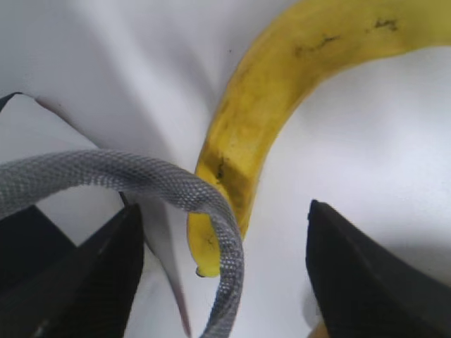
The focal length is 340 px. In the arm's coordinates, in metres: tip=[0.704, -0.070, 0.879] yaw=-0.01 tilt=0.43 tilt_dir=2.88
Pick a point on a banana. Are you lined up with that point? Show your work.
Banana: at (321, 38)
Spot straight below the gripper: (282, 156)
Offset right in the picture ≈ 0.021 m
Offset up in the picture ≈ 0.063 m
Picture right, in the arm's axes = (cos(yaw), sin(yaw)) = (cos(-0.01), sin(-0.01)) = (1.000, -0.010)
Picture up, in the arm's axes = (-sin(yaw), cos(yaw)) = (0.010, 1.000)
Move = offset right * picture right + offset up * picture up = 0.021 * (1.000, -0.010) + 0.063 * (0.010, 1.000) = (0.022, 0.063) m
New position = tip + move = (0.704, -0.070) + (0.022, 0.063) = (0.726, -0.007) m
Length of the move = sqrt(0.022^2 + 0.063^2) = 0.067 m
Lined up (within 0.02 m)? 0.067 >= 0.02, so no
